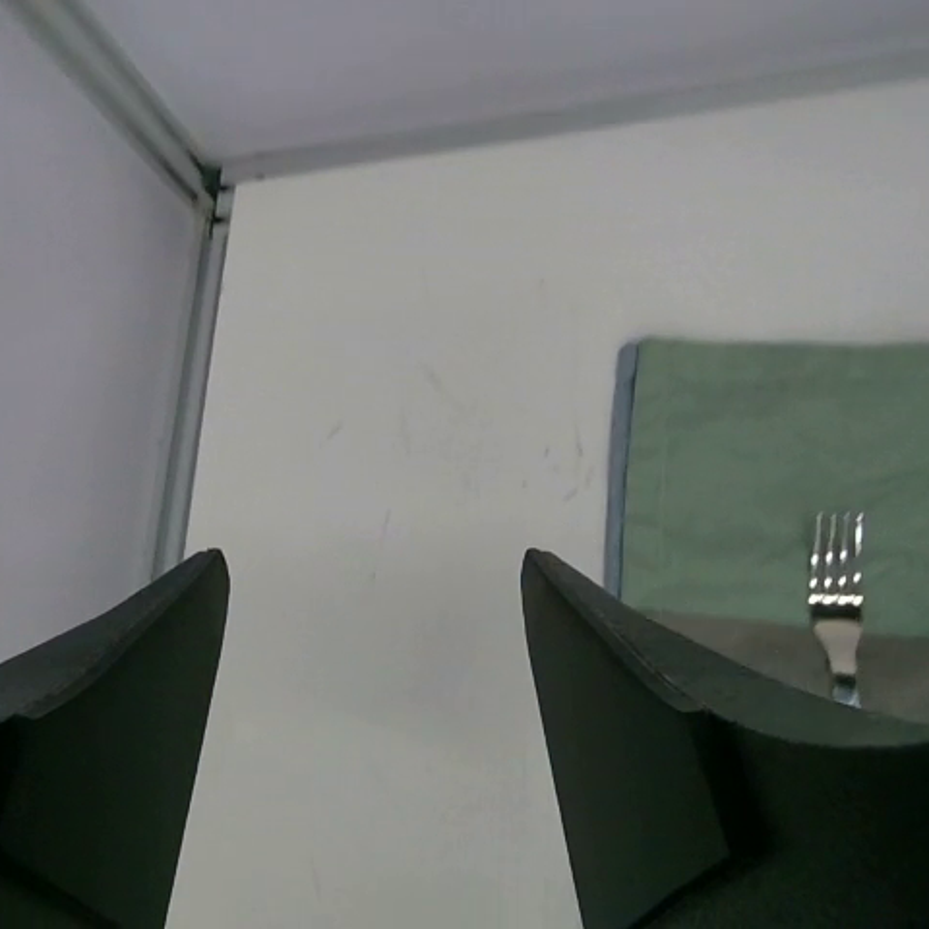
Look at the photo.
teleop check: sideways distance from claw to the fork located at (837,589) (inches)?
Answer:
9.3 in to the right
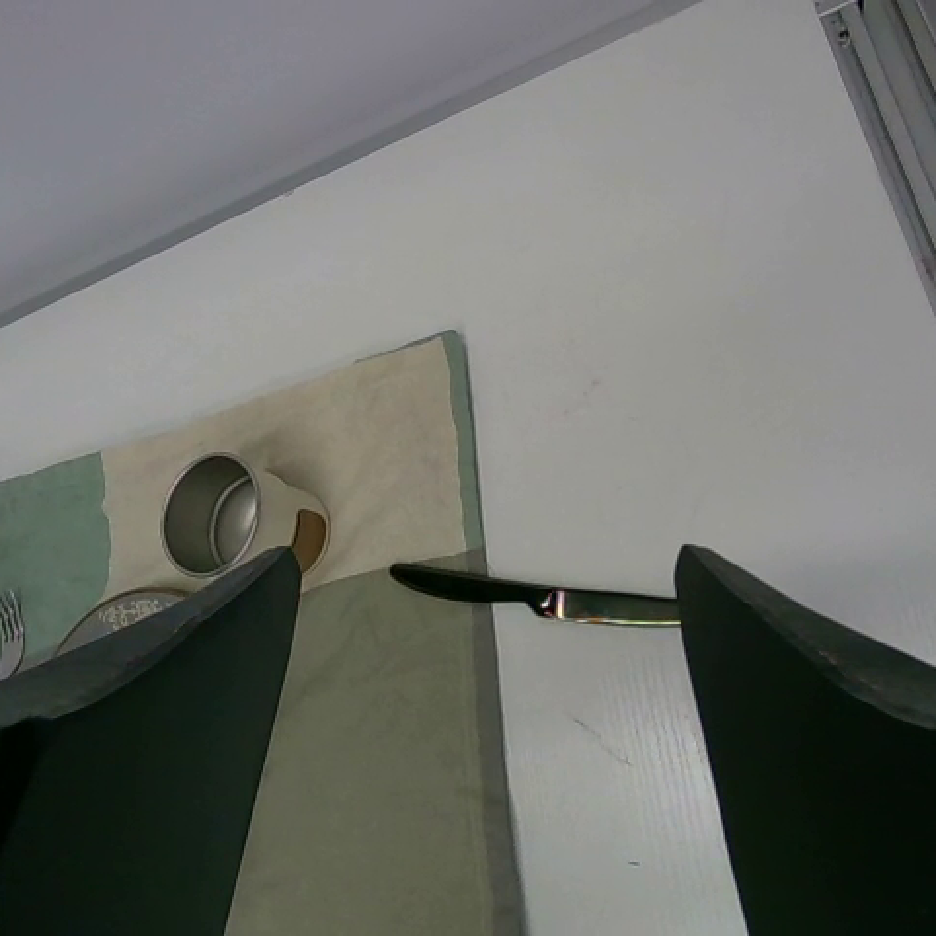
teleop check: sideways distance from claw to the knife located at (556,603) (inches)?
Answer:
1.6 in to the right
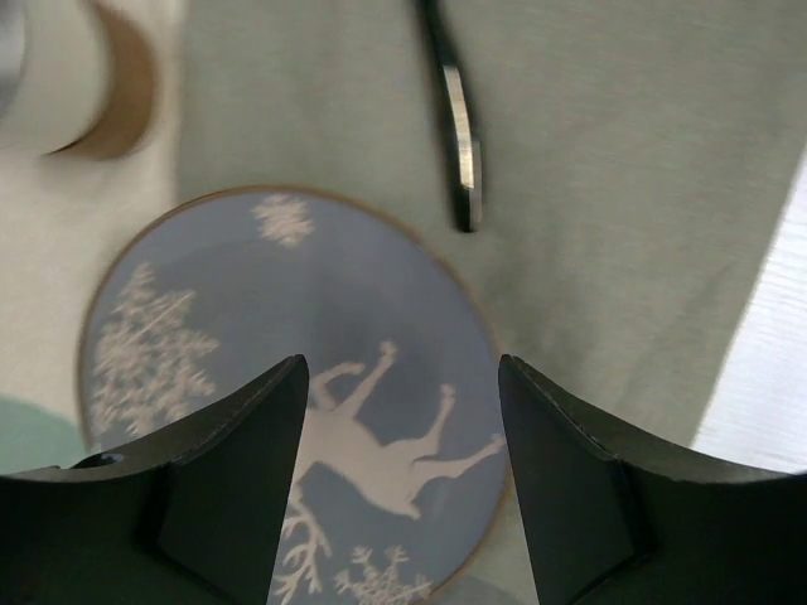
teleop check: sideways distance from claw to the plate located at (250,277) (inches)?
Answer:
2.8 in to the left
